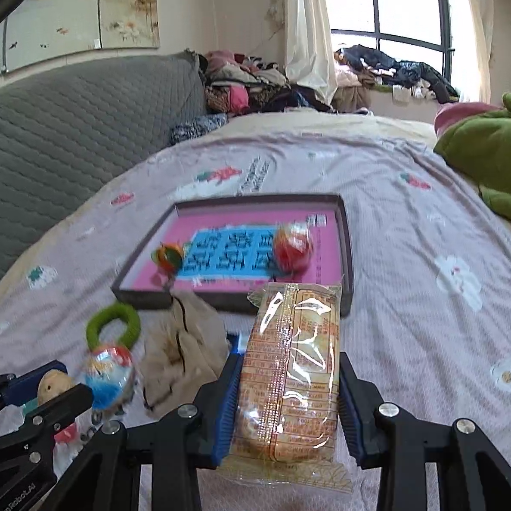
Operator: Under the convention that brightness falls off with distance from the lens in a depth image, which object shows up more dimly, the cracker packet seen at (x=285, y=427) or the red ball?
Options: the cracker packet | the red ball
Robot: the red ball
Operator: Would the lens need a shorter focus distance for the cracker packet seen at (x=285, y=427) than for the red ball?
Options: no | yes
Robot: yes
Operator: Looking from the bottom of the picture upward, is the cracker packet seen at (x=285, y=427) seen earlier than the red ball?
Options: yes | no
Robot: yes
